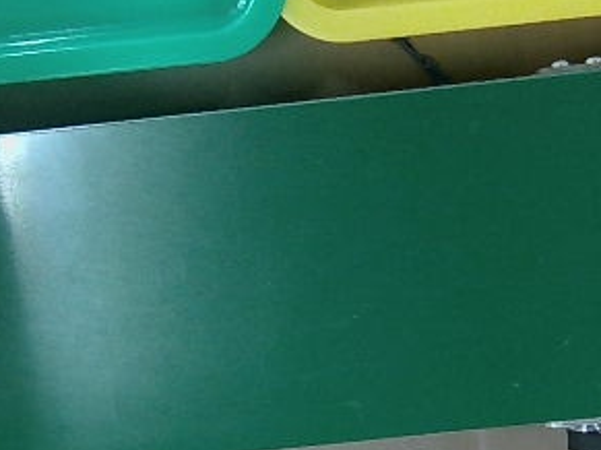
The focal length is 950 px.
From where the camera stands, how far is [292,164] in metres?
0.41

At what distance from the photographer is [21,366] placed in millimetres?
427

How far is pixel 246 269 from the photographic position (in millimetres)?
414

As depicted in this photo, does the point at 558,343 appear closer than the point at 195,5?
Yes

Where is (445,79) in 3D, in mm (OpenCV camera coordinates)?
(71, -72, 471)

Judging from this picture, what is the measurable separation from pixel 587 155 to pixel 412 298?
9.6 cm

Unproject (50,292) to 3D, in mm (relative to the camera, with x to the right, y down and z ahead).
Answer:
(-107, 29, 423)

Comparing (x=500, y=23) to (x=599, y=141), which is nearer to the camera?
(x=599, y=141)

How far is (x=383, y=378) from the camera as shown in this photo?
1.352 feet

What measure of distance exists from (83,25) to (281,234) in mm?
155

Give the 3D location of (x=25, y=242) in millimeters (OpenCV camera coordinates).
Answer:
(-117, 8, 423)

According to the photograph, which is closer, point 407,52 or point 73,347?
point 73,347

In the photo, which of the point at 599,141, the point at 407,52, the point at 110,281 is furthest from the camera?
the point at 407,52

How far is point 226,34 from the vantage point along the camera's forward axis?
0.45m

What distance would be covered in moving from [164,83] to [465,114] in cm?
16.1

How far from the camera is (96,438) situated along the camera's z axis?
42.7 cm

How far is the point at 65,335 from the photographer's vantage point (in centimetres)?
42.5

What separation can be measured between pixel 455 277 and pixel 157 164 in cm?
13.5

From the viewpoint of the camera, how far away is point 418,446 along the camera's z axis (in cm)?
48.7

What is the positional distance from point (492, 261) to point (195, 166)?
0.13 m

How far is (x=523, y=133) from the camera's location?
398mm

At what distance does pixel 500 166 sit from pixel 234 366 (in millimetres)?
144

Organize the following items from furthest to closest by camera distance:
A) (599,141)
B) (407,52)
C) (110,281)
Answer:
(407,52) > (110,281) > (599,141)
